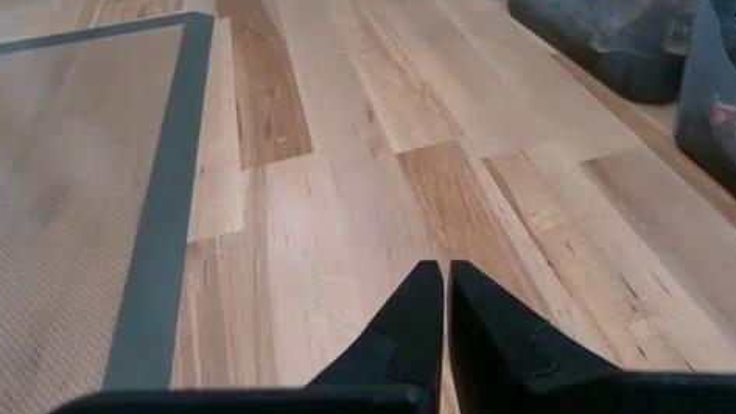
Measured in 3D, the distance from the point at (598,271) to the point at (137,242) is 22.5 centimetres.
Measured in 3D, the distance from the point at (686,280) to the point at (277,83) is 28.4 centimetres.
Subtracting the depth of the point at (201,220) from that of the point at (277,83) gives 9.6 centimetres.
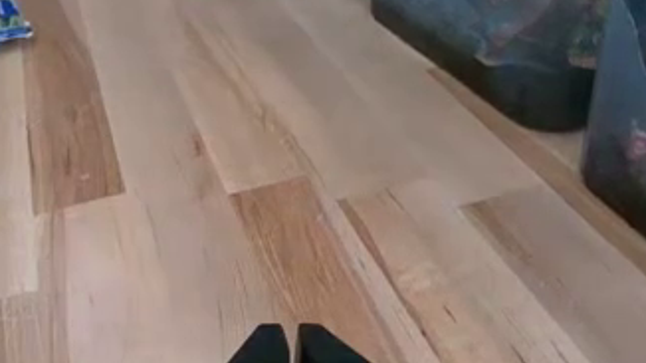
Measured in 3D, the distance from the point at (448,276) to the point at (641,314) is 6.6 centimetres.
Measured in 3D, the distance from the point at (429,268) to the point at (96,74) is 24.1 centimetres.
Subtracting the depth of the point at (448,276) from that of the point at (96,74) gives 13.0 centimetres.
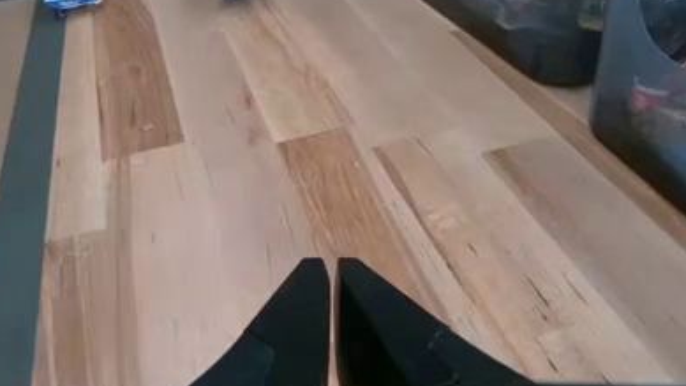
Measured in 3D, the distance from the point at (565,36) to the point at (422,201) is 12.5 centimetres.
Measured in 3D, the distance from the point at (231,43) to the point at (168,148) is 11.1 centimetres.
Subtracting the depth of the point at (471,92) from that of the point at (16,13) gives 8.8 centimetres.
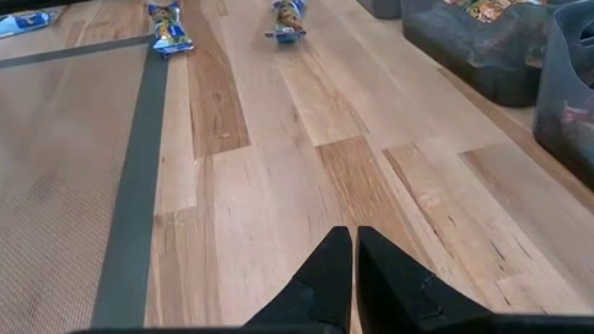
Measured in 3D, the distance from the point at (583,211) to the point at (189,222) is 23.6 centimetres.
Measured in 3D, the distance from the point at (75,287) to the point at (448,166) is 23.9 centimetres.
